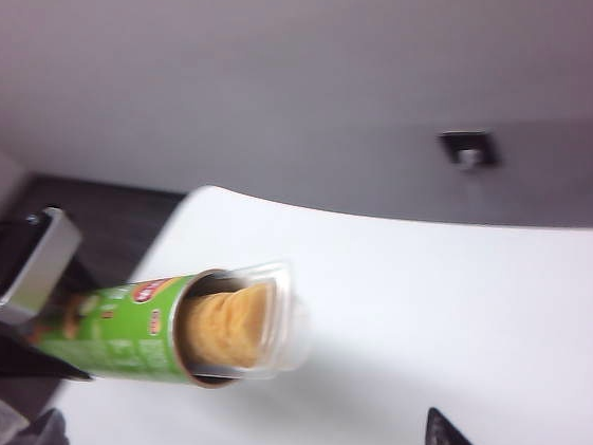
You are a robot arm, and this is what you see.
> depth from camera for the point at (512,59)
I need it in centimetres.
67.5 centimetres from the camera.
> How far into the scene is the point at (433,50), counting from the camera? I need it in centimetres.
Roughly 71.7 centimetres from the viewpoint.
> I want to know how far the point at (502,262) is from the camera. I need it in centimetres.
Close to 37.3 centimetres.
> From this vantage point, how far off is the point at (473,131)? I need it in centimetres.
Around 83.8 centimetres.
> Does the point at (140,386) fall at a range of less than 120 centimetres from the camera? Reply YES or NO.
YES
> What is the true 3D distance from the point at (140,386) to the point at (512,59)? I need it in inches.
About 25.3 inches apart.
